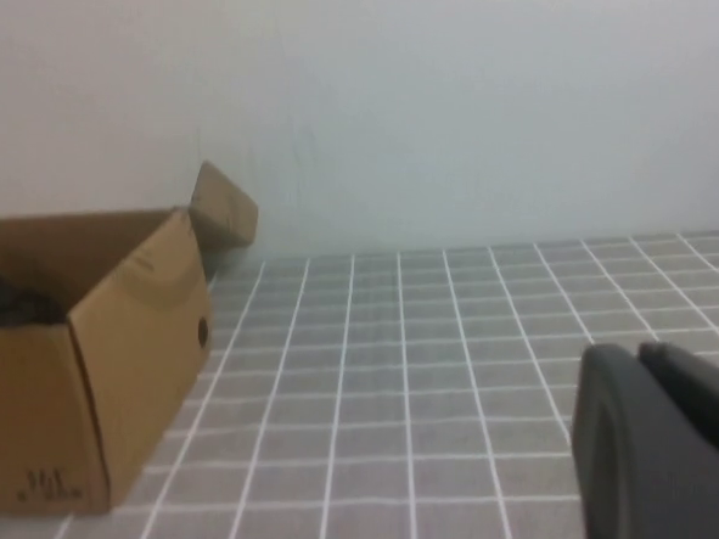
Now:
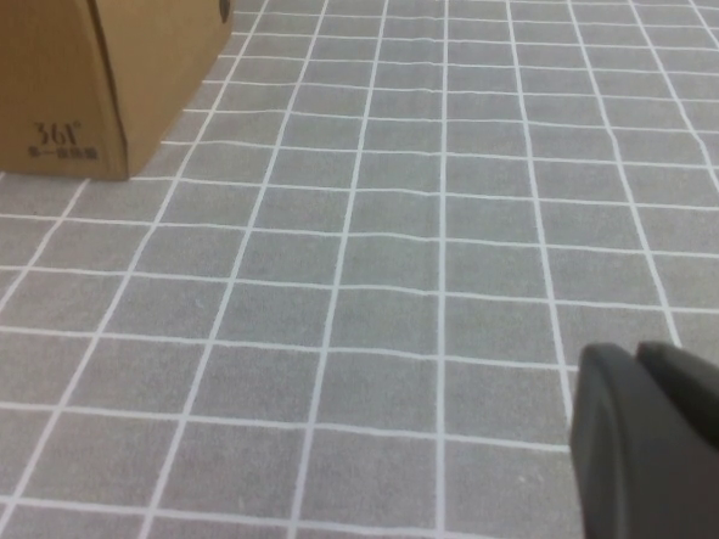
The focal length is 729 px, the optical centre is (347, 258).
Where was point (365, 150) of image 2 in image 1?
[336, 460]
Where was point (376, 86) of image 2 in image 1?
[343, 394]
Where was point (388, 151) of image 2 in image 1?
[358, 459]
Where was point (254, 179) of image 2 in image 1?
[232, 500]
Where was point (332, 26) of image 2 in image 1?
[301, 337]
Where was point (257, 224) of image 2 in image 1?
out of view
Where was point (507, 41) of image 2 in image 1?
[459, 339]
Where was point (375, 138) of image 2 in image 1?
[345, 447]
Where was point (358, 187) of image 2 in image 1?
[331, 500]
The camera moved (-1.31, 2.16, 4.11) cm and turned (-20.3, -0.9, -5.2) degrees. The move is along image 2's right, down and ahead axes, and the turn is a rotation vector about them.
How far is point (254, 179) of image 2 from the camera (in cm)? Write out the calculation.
Match in image 1: (232, 500)
Lens distortion: small
Corrected for the turn = (232, 500) rotated by (20.3, 0.9, 5.2) degrees = (240, 223)
Shift in y = 223 - 179 = 44 px
Pixels from centre = 223 - 258 = -35 px
Depth = (focal length * move down - pixels from centre * move ahead) / shift = (729 * 2.16 - (-35) * 4.11) / 44 = (1574.64 - (-143.85)) / 44 = 1718.49 / 44 = 39.1 cm
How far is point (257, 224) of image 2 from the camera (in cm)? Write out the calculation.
Match in image 1: out of view, so can't triangulate
Estimated depth: about 36.6 cm
